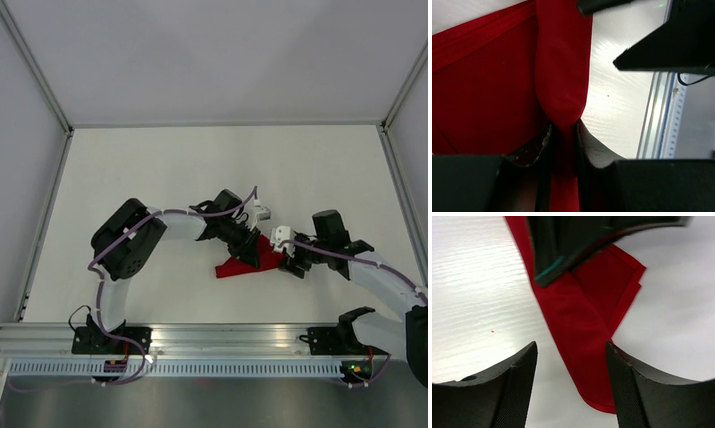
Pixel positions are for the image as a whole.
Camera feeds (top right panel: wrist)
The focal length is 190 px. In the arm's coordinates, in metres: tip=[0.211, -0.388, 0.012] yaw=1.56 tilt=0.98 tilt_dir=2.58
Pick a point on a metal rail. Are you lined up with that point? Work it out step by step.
Metal rail: pixel (654, 122)
Spot straight below the gripper: (555, 119)
Gap right in the image ≈ 0.186 m
Gap up in the image ≈ -0.030 m
Image right, in the arm's axes = (cos(yaw), sin(yaw)) = (cos(1.56), sin(1.56)) = (0.011, 1.000)
Image up, in the arm's axes = (-sin(yaw), cos(yaw)) = (-1.000, 0.011)
Move = gap right × image right + gap up × image up = 0.186 × (0.011, 1.000) + (-0.030) × (-1.000, 0.011) = (0.032, 0.186) m
Goal = tip + move = (0.211, -0.388) + (0.032, 0.186) = (0.243, -0.202) m
Length of the move = √(0.032² + 0.186²) = 0.189 m
Lined up (within 0.02 m)? 0.189 ≥ 0.02, so no
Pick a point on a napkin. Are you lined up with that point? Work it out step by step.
Napkin: pixel (562, 68)
Spot straight below the gripper: (555, 119)
Gap right in the image ≈ -0.006 m (measured in the arm's xy plane; from this camera angle, the point appears right of the landing spot)
Gap up in the image ≈ 0.041 m
Image right, in the arm's axes = (cos(yaw), sin(yaw)) = (cos(1.56), sin(1.56)) = (0.011, 1.000)
Image up, in the arm's axes = (-sin(yaw), cos(yaw)) = (-1.000, 0.011)
Move = gap right × image right + gap up × image up = -0.006 × (0.011, 1.000) + 0.041 × (-1.000, 0.011) = (-0.041, -0.006) m
Goal = tip + move = (0.211, -0.388) + (-0.041, -0.006) = (0.170, -0.394) m
Length of the move = √((-0.041)² + (-0.006)²) = 0.041 m
Lined up (within 0.02 m)? 0.041 ≥ 0.02, so no
